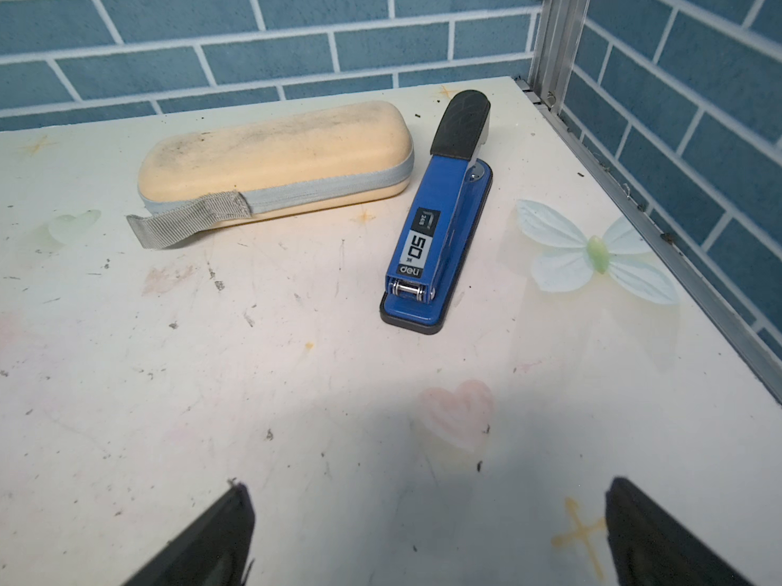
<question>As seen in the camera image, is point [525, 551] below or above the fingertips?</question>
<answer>below</answer>
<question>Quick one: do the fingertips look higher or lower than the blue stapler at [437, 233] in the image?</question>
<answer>lower</answer>
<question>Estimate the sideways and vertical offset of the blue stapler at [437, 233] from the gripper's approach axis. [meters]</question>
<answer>0.008 meters to the right, then 0.027 meters up</answer>
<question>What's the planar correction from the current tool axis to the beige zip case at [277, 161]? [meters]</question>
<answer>0.093 meters to the left, then 0.056 meters up</answer>
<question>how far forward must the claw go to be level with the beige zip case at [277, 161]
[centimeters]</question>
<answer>about 17.5 centimeters</answer>
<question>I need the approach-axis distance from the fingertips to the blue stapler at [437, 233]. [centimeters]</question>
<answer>about 12.6 centimeters</answer>
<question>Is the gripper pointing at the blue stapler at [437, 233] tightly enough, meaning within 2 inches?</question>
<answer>yes</answer>
